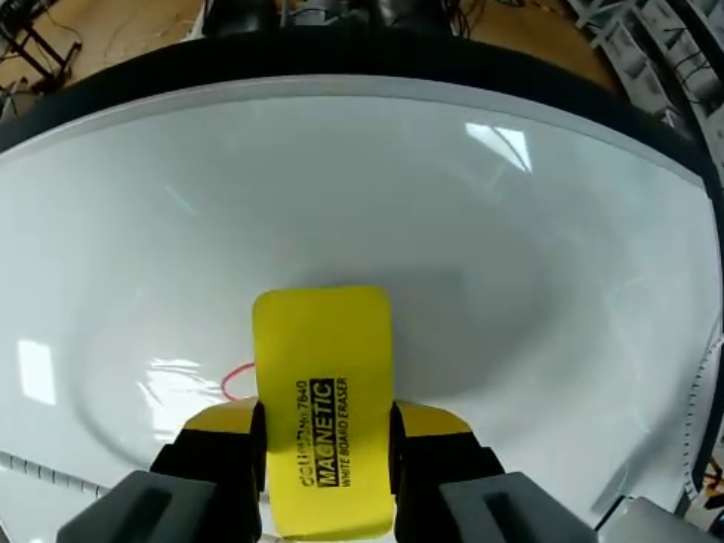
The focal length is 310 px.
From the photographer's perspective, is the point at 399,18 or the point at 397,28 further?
the point at 399,18

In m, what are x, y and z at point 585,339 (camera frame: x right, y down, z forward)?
(0.131, 0.039, 0.145)

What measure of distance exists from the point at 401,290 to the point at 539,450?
4.96 inches

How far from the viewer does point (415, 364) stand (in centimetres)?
13.4

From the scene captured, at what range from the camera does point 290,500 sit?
8.6 cm

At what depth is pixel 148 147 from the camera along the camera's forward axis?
13.3 centimetres

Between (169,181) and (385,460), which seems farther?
(169,181)

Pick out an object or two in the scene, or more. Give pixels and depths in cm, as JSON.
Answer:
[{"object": "eraser", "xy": [323, 403], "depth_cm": 9.4}]

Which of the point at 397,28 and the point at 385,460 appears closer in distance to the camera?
the point at 385,460

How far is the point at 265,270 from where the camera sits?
13.2 cm

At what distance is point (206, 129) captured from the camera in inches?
5.39

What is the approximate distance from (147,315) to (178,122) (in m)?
0.11

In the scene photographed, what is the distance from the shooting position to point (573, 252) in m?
0.15

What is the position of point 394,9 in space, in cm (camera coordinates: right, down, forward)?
(12.2, -76.2, 67.3)

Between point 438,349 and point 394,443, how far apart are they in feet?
0.19

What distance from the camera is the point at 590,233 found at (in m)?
0.15

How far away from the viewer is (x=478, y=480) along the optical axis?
0.184 ft
